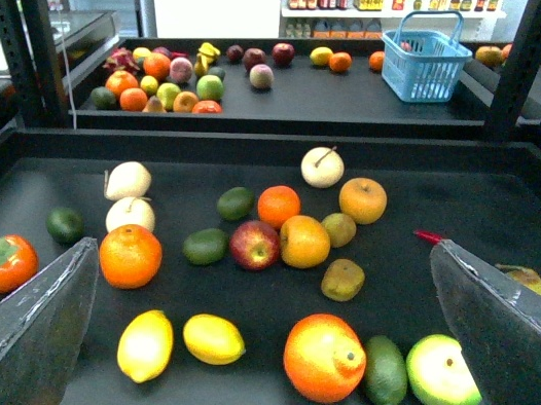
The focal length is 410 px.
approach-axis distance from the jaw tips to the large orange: 213 mm
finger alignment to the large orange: 101 mm right and 348 mm down
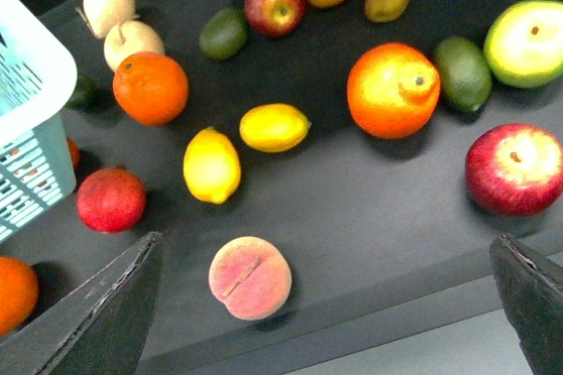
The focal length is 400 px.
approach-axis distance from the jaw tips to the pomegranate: 293 mm
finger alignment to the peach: 46 mm left and 209 mm down
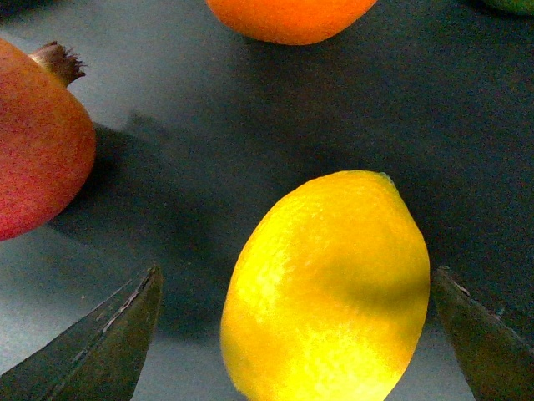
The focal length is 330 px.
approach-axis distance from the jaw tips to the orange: 51 mm
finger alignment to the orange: 1 mm left and 69 mm up
